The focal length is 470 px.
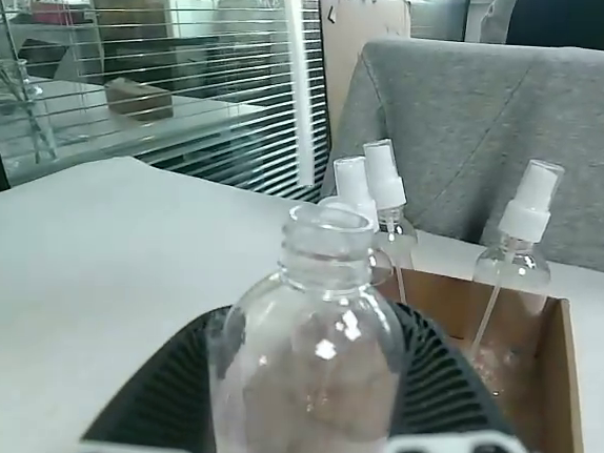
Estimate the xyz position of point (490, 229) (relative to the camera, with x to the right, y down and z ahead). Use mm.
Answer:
(226, 4, 558)

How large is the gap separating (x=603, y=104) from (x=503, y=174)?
0.115m

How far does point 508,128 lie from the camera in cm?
49.0

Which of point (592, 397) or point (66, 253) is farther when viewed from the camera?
point (66, 253)

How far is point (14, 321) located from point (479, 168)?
1.594ft

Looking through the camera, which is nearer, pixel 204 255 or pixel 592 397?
pixel 592 397

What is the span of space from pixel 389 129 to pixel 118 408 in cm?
54.0

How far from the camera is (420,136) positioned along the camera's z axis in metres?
0.562

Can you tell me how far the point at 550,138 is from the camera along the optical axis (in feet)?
1.531

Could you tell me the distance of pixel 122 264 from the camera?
52.6 centimetres

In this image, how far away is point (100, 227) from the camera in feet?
2.004

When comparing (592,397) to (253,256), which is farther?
(253,256)

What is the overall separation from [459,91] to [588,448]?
36.1 centimetres

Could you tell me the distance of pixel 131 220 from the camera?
63.3cm

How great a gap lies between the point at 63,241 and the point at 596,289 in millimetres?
589

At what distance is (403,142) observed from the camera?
580 mm

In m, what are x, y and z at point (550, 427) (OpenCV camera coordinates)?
(0.153, 0.123, 0.283)

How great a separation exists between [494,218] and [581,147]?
12.5 cm

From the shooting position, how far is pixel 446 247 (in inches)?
22.42

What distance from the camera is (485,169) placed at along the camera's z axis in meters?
0.524

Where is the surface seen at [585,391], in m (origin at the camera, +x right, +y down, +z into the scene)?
(0.211, 0.123, 0.342)
